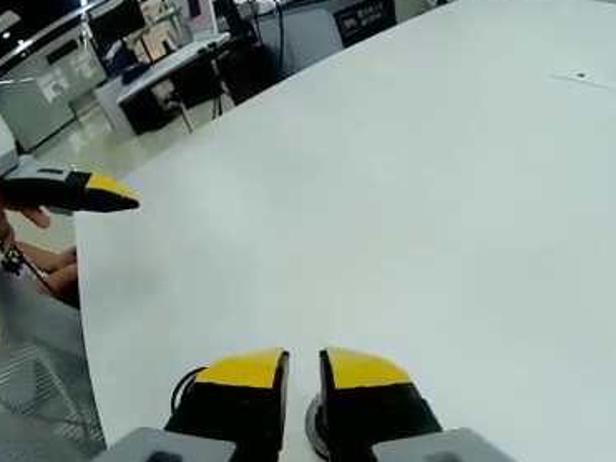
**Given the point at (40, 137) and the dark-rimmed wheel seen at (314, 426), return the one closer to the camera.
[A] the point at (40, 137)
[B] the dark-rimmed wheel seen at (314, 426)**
[B]

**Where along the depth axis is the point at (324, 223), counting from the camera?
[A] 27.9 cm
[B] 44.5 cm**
[A]

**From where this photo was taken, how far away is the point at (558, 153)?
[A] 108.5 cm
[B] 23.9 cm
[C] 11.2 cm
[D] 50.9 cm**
[B]

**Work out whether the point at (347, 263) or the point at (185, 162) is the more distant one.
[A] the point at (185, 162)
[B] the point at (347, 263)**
[A]

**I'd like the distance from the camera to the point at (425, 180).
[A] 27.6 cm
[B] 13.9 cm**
[A]

